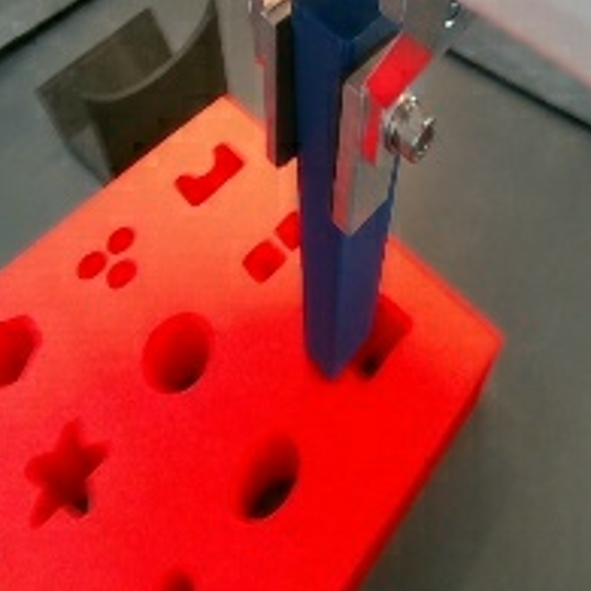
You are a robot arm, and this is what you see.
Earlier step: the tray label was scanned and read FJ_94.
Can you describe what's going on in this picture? A long blue bar is held between metal jaws above a bright block with holes of various shapes. The bar's lower end is right beside one of the angular holes. Everything sits on a grey surface, with a dark curved object in the background.
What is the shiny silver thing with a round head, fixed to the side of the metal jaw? A metal bolt
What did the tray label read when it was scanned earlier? The tray label read FJ_94.
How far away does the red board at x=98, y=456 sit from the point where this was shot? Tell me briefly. 9.1 in or so.
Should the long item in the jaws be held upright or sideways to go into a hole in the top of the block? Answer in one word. Upright
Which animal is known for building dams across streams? The beaver
